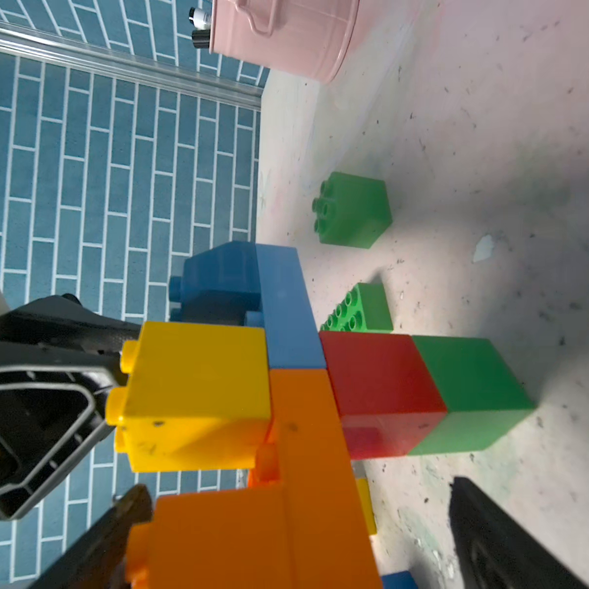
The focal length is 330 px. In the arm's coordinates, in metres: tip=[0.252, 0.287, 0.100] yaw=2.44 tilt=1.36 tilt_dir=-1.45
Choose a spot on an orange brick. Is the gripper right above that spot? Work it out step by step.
Orange brick: pixel (250, 541)
Spot straight below the gripper: (533, 478)
Gap right in the picture ~ 0.025 m, after correcting for the viewing angle (in raw pixels, the point is left of the landing spot)
Gap up in the picture ~ -0.002 m
Picture right, in the arm's axes = (cos(yaw), sin(yaw)) = (cos(2.44), sin(2.44)) = (-0.764, 0.645)
Picture up, in the arm's axes = (-sin(yaw), cos(yaw)) = (-0.645, -0.764)
Move = gap right * picture right + gap up * picture up = 0.025 * (-0.764, 0.645) + (-0.002) * (-0.645, -0.764) = (-0.018, 0.018) m
New position = tip + move = (0.252, 0.287) + (-0.018, 0.018) = (0.234, 0.305) m
Length of the move = sqrt((-0.018)**2 + 0.018**2) = 0.025 m
Lined up (within 0.02 m)? 0.025 >= 0.02, so no
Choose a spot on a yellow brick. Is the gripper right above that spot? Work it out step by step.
Yellow brick: pixel (198, 388)
Spot straight below the gripper: (533, 478)
Gap right in the picture ~ 0.004 m
Gap up in the picture ~ 0.027 m
Picture right, in the arm's axes = (cos(yaw), sin(yaw)) = (cos(2.44), sin(2.44)) = (-0.764, 0.645)
Picture up, in the arm's axes = (-sin(yaw), cos(yaw)) = (-0.645, -0.764)
Move = gap right * picture right + gap up * picture up = 0.004 * (-0.764, 0.645) + 0.027 * (-0.645, -0.764) = (-0.020, -0.018) m
New position = tip + move = (0.252, 0.287) + (-0.020, -0.018) = (0.232, 0.269) m
Length of the move = sqrt((-0.020)**2 + (-0.018)**2) = 0.027 m
Lined up (within 0.02 m)? 0.027 >= 0.02, so no
